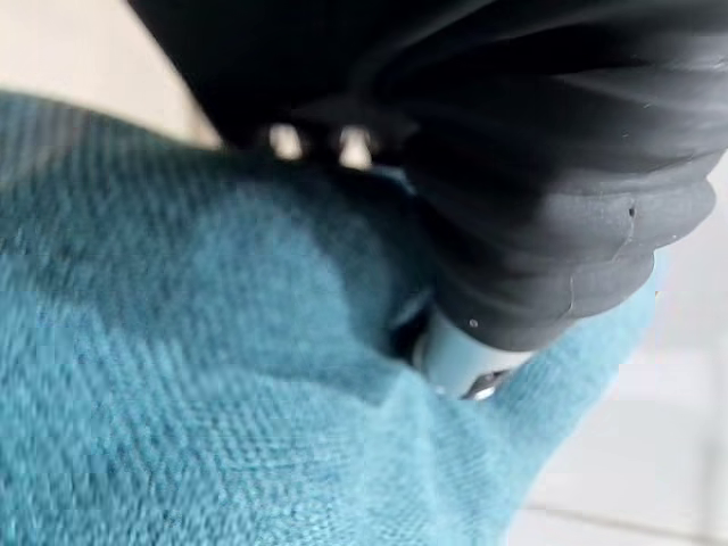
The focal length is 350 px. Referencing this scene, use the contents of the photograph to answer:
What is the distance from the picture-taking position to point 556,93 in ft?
0.168

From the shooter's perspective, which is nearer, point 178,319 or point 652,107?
point 652,107

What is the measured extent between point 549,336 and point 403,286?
0.036m

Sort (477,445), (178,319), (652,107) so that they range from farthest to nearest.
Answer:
(477,445)
(178,319)
(652,107)

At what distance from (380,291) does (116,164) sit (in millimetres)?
64

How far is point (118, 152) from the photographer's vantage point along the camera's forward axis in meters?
0.077

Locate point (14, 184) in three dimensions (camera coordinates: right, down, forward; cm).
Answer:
(-7.0, -2.1, 6.9)

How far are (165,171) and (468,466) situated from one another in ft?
0.367

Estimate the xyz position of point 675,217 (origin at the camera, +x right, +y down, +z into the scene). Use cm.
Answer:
(5.5, -1.4, 6.4)

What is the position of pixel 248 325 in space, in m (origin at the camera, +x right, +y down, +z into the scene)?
(-0.026, 0.007, 0.076)

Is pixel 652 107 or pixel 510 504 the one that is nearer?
pixel 652 107

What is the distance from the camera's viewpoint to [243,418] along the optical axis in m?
0.072

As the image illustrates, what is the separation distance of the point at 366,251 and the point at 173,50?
0.213ft

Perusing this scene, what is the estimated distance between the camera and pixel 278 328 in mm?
78

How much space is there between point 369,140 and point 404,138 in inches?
1.02

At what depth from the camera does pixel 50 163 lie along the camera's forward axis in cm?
7.2

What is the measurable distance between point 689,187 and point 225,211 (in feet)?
0.297

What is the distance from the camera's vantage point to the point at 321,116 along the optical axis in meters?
0.093

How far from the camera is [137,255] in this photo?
0.073m

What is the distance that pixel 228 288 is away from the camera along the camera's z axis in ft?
0.249

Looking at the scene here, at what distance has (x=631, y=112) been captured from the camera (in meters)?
0.050

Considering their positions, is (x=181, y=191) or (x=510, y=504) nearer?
(x=181, y=191)

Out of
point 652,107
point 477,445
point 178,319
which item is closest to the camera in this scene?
point 652,107
